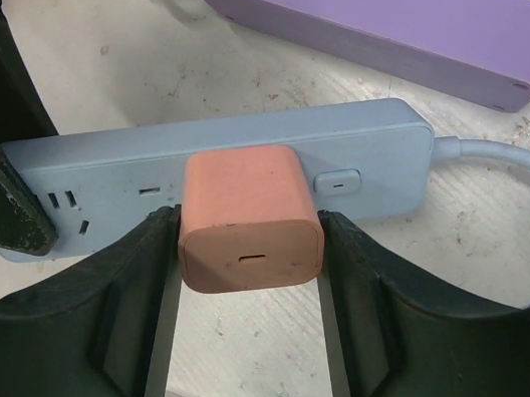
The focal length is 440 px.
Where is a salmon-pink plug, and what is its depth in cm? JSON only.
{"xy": [249, 218], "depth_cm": 12.2}
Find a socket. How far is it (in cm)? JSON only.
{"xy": [128, 161], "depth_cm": 15.4}
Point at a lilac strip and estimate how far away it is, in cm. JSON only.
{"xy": [378, 10], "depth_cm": 17.6}
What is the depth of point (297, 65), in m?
0.24
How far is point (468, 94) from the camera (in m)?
0.20
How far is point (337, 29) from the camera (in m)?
0.19
